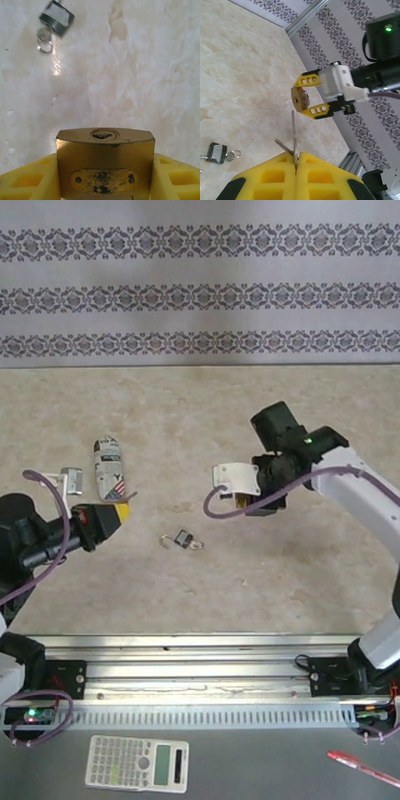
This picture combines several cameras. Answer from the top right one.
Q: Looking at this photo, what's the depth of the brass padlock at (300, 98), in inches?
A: It's roughly 12.2 in from the lens.
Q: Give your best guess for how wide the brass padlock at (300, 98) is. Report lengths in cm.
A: Probably around 3.3 cm.
